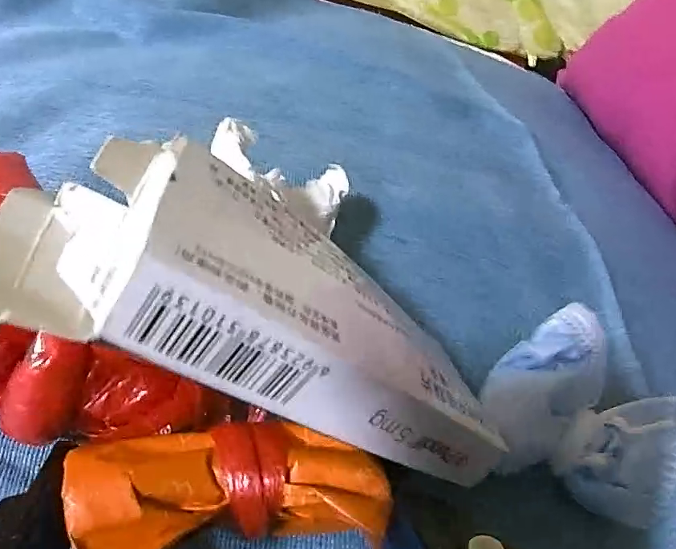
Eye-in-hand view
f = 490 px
Prompt: Which has the larger depth value, the orange wrapper at (x=220, y=499) or the point at (x=247, y=115)? Use a full sentence.
Response: Comparing the orange wrapper at (x=220, y=499) with the point at (x=247, y=115), the object at greater depth is the point at (x=247, y=115).

Prompt: For this image, determine the depth of the point at (x=279, y=304). (Unit: meters) Round it. Use a full sentence.
Response: The depth at the point at (x=279, y=304) is 0.07 m.

Prompt: Find the depth of the point at (x=552, y=308). (Unit: meters) Round it. Use a full sentence.
Response: From the viewpoint of this photo, the point at (x=552, y=308) is 0.20 m away.

Prompt: the depth at the point at (x=0, y=175)? (Unit: meters) Round it. Use a full sentence.
Response: The distance between the camera and the point at (x=0, y=175) comes out to 0.09 m.

Prompt: how far away is the point at (x=423, y=129) from the camera in this shot
(Unit: meters) Round it. Use a full sentence.
Response: In camera coordinates, the point at (x=423, y=129) has a depth of 0.27 m.

